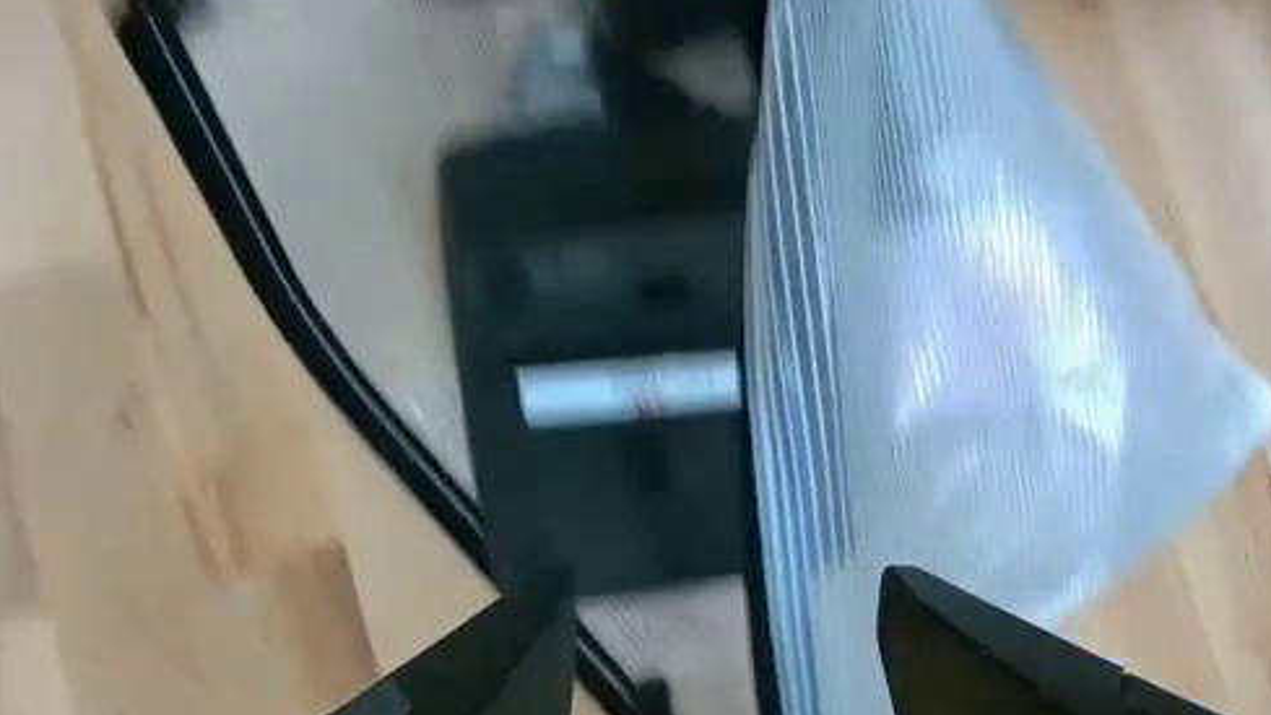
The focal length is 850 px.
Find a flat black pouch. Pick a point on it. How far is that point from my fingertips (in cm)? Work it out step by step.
Where the fingertips would meet: pixel (740, 607), depth ≈ 10.9 cm
Flat black pouch: pixel (609, 406), depth ≈ 26.4 cm
Forward = object depth - fingertip depth = 26.4 - 10.9 = 15.5 cm
Right of the fingertips ≈ -2.6 cm
Down from the fingertips ≈ -3.6 cm
Total distance = √(forward² + right² + down²) = √(15.5² + (-2.6)² + (-3.6)²) = 16.1 cm
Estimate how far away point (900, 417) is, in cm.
27.6
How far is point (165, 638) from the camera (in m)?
0.252
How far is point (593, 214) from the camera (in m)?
0.269
